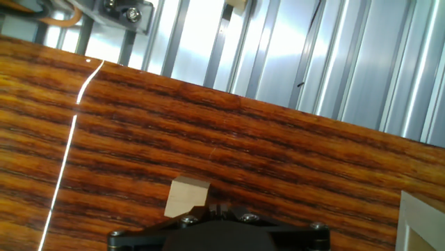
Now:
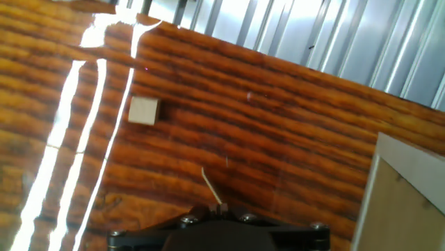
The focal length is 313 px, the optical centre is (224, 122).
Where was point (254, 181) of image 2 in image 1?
out of view
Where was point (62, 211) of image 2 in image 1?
out of view
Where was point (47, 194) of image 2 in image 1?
out of view
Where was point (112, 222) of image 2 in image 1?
out of view
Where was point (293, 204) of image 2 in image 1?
out of view
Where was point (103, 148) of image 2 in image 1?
out of view
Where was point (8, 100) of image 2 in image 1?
out of view
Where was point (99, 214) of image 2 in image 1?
out of view
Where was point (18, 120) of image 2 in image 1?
out of view
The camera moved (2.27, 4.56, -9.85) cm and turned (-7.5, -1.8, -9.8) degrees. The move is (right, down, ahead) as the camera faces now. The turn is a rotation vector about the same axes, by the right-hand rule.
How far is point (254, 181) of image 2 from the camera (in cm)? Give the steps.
Same point in image 1: out of view, so can't triangulate
Depth ≈ 39.6 cm
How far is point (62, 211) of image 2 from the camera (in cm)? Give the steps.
Same point in image 1: out of view, so can't triangulate
Depth ≈ 41.5 cm
